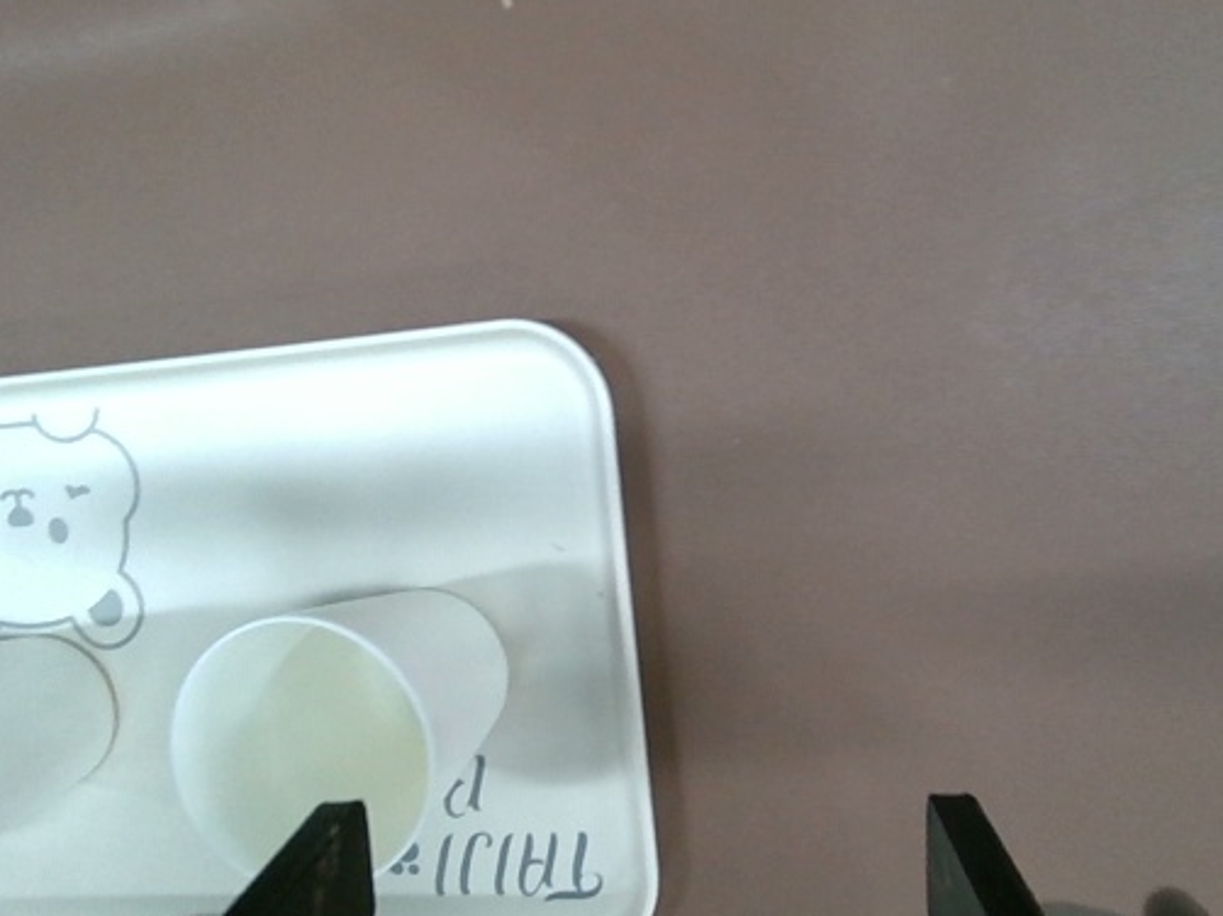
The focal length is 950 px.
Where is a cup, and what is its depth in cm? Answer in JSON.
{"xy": [359, 697], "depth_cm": 32.4}
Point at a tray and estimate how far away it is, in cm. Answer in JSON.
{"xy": [235, 488], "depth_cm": 33.6}
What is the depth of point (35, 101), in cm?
33.9
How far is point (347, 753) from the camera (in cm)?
30.6
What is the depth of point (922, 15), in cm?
29.0
